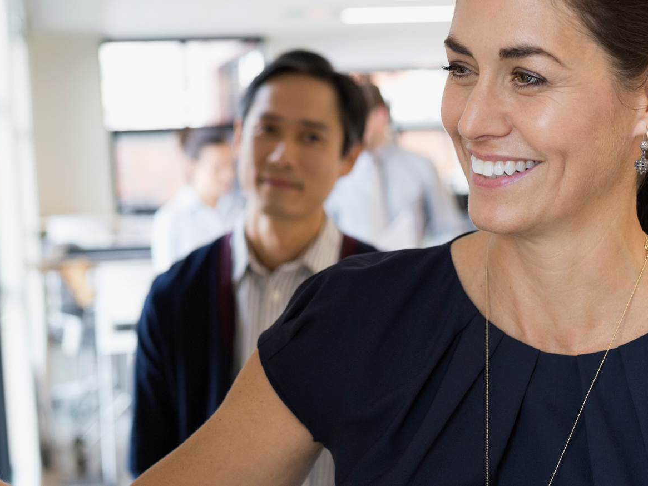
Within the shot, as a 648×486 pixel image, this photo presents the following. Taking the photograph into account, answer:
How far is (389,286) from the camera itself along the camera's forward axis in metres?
1.24

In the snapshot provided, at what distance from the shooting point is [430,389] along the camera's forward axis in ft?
3.94

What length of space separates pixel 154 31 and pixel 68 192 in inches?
79.0

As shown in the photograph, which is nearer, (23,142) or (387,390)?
(387,390)

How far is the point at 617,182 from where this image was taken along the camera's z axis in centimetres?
121

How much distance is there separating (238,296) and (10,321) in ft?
8.89

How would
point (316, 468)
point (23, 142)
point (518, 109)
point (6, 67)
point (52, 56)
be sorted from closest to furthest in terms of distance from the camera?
point (518, 109) < point (316, 468) < point (6, 67) < point (23, 142) < point (52, 56)

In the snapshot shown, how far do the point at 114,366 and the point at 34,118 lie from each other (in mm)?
5361

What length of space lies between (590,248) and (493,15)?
31 cm

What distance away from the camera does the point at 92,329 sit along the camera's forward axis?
623 cm

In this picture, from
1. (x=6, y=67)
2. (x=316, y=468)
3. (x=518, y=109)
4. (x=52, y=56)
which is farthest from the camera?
(x=52, y=56)

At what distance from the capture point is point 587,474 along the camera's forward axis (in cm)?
112

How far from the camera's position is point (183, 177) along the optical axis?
1130 centimetres

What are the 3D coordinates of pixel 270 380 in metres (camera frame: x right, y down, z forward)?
(-0.06, 0.17, 1.21)

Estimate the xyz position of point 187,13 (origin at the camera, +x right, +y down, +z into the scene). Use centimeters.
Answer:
(-126, -215, 946)

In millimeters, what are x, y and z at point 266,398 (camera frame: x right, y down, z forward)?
(-68, 187, 1206)

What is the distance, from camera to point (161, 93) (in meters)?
11.0

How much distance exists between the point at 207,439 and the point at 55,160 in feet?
33.7

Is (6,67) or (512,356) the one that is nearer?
(512,356)

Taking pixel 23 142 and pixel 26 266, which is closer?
pixel 26 266

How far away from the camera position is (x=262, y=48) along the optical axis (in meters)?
11.1

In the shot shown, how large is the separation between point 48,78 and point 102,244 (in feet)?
10.2

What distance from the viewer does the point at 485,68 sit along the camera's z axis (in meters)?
1.13
